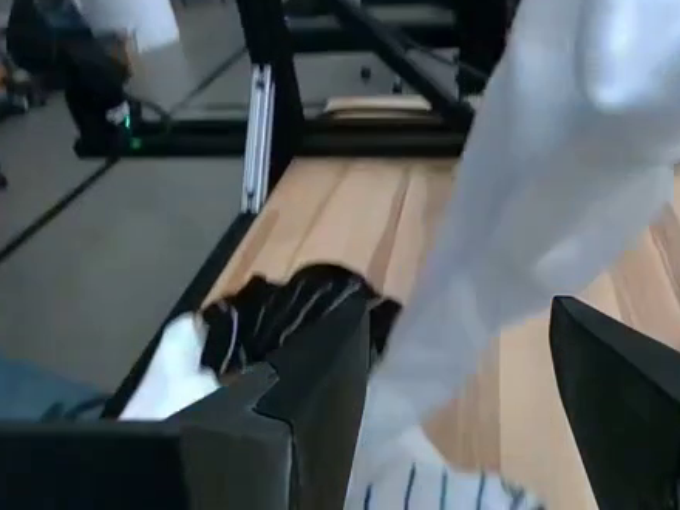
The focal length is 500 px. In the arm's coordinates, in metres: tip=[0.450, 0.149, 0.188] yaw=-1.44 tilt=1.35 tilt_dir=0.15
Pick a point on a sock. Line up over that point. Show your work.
Sock: at (526, 217)
Where the gripper would land: below the picture
Gap right in the picture ≈ 0.021 m
Gap up in the picture ≈ 0.026 m
Picture right, in the arm's axes = (cos(yaw), sin(yaw)) = (cos(-1.44), sin(-1.44)) = (0.130, -0.991)
Picture up, in the arm's axes = (-sin(yaw), cos(yaw)) = (0.991, 0.130)
Move = gap right · picture right + gap up · picture up = 0.021 · (0.130, -0.991) + 0.026 · (0.991, 0.130) = (0.028, -0.017) m
Goal = tip + move = (0.450, 0.149) + (0.028, -0.017) = (0.478, 0.132) m
Distance to move = √(0.028² + (-0.017)²) = 0.033 m
Lined up to begin with (within 0.02 m)? 0.033 ≥ 0.02, so no
